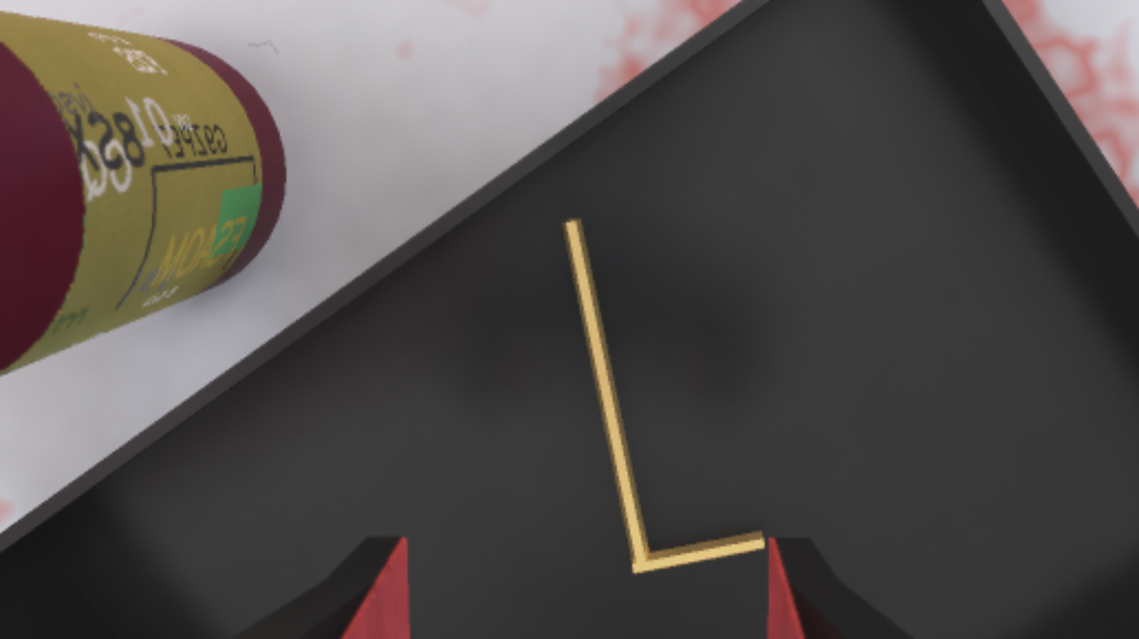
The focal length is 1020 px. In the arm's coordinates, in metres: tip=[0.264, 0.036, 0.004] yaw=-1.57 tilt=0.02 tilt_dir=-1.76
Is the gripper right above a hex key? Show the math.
Hex key: at (617, 432)
Spot straight below the gripper: (600, 459)
Offset right in the image: about 0.004 m
Offset up in the image: about 0.007 m
Image right, in the arm's axes = (cos(yaw), sin(yaw)) = (cos(-1.57), sin(-1.57)) = (0.001, -1.000)
Image up, in the arm's axes = (-sin(yaw), cos(yaw)) = (1.000, 0.001)
Move = offset right * image right + offset up * image up = 0.004 * (0.001, -1.000) + 0.007 * (1.000, 0.001) = (0.007, -0.004) m
New position = tip + move = (0.264, 0.036) + (0.007, -0.004) = (0.271, 0.032) m
Length of the move = sqrt(0.007^2 + (-0.004)^2) = 0.008 m
Lined up (within 0.02 m)? 0.008 < 0.02, so yes
